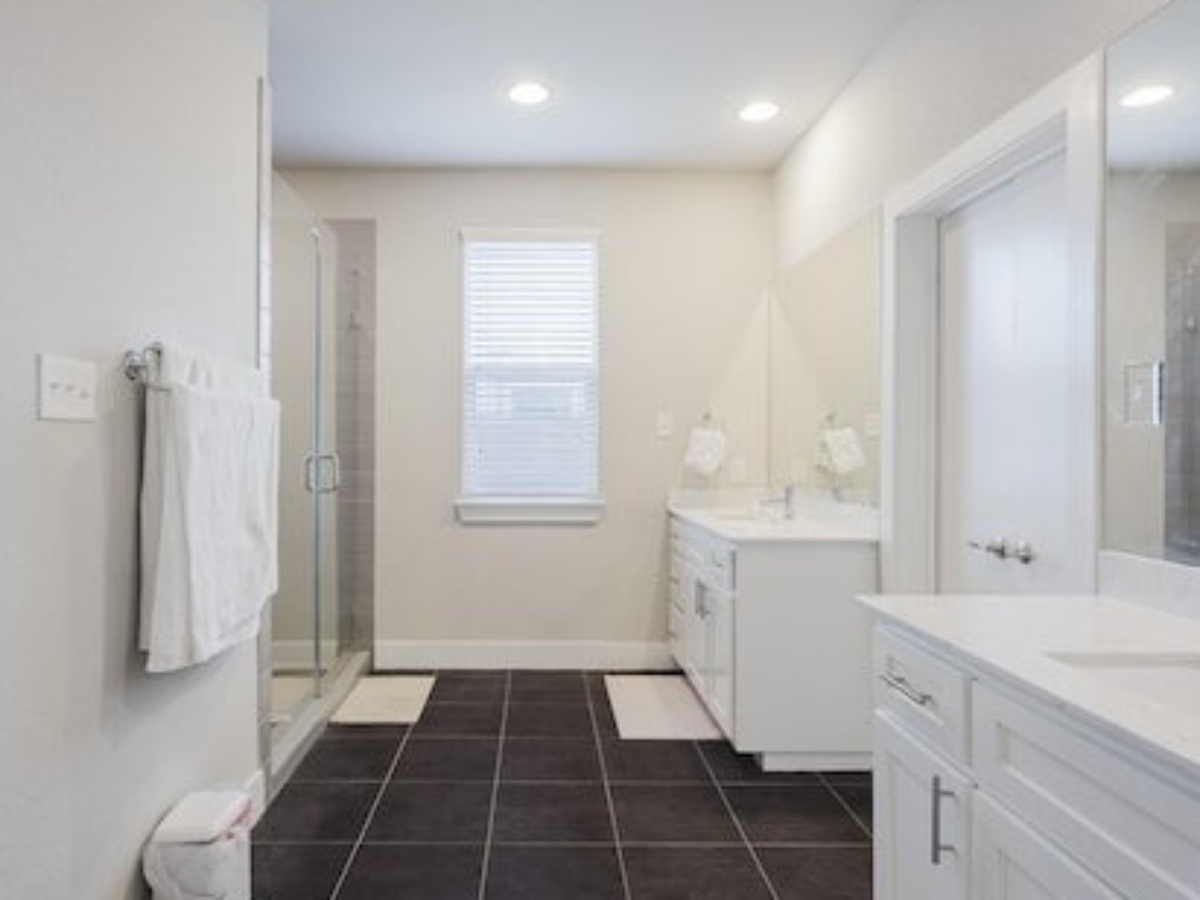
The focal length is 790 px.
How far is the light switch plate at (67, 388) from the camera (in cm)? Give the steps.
Endpoints: (68, 356), (68, 422)
Physical span ≈ 12.5 cm
Span in the image = 422 - 356 = 66 px
Distance from the camera = focal length · physical span / span in the image = 790 · 12.5 / 66 = 149.6 cm
